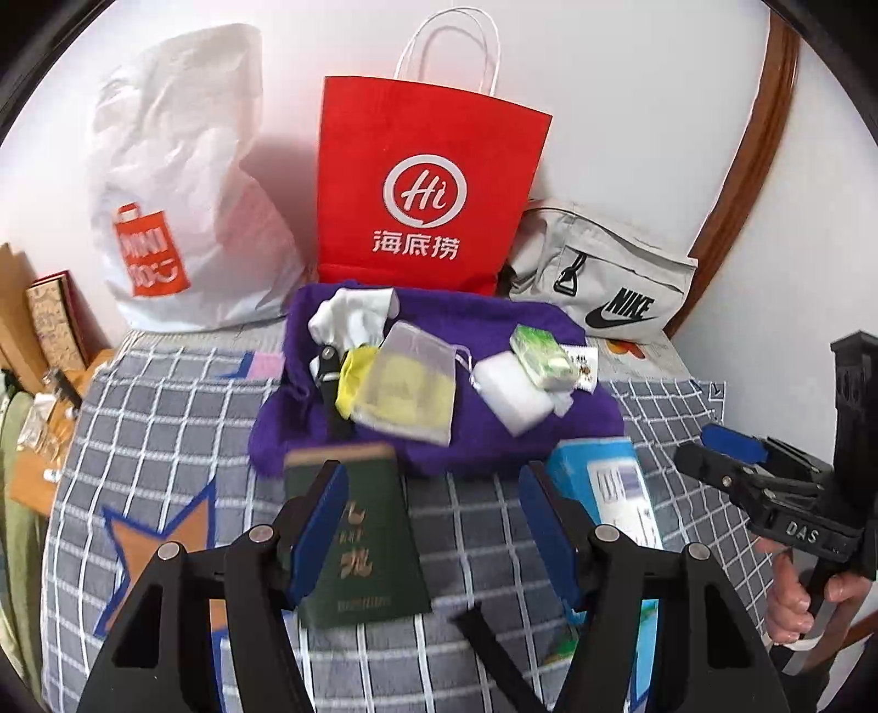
Q1. Should I tell a person facing the camera to turn to their right from the dark green booklet to find the blue packet at x=615, y=493?
A. yes
B. no
A1. B.

Q2. For a viewer looking at a mirror reflection of this photo, which item sits on the left-hand side, the dark green booklet or the white sponge block at x=513, y=392?
A. the dark green booklet
B. the white sponge block
A2. B.

Q3. Of the dark green booklet and the green tissue pack, is the green tissue pack the one that isn't nearer the camera?
A. no
B. yes
A3. B.

Q4. Where would you grab the white plastic bag at x=181, y=181, its right or left side, to pull it in toward the middle of the image?
A. left
B. right
A4. B.

Q5. Pushing the blue packet at x=615, y=493 leftward: does that bring it nearer the image centre?
A. no
B. yes
A5. B.

